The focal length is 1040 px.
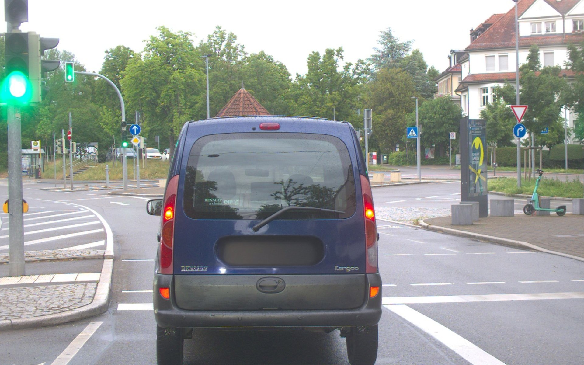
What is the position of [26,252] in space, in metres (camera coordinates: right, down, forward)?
(-4.39, 1.22, 17.34)

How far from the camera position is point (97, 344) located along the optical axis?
28.6 ft

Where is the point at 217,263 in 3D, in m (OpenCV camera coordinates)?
(-0.49, 0.57, 6.98)

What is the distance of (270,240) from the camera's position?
6.97m

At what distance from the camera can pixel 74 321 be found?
384 inches

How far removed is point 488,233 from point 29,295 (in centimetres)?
1154

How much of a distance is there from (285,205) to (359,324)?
3.09 ft

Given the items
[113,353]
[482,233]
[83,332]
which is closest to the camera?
[113,353]

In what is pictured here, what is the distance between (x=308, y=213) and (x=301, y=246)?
24cm

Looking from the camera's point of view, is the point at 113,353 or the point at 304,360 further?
the point at 113,353

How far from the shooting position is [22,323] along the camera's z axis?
9452 millimetres

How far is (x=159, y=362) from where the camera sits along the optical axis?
23.0 ft

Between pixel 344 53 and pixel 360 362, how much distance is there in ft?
237

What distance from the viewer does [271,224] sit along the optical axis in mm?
7107

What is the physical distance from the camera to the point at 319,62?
78.8 meters

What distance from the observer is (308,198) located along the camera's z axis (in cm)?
711

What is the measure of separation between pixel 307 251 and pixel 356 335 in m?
0.90

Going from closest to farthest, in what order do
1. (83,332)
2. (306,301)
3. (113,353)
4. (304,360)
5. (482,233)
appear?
(306,301) → (304,360) → (113,353) → (83,332) → (482,233)

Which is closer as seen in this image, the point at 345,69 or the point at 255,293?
the point at 255,293

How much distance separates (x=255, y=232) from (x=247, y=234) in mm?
90

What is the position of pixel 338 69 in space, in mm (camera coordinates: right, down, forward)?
(3682, -8264, 79165)

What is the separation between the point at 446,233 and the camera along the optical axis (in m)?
22.1

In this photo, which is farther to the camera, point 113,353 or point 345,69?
point 345,69
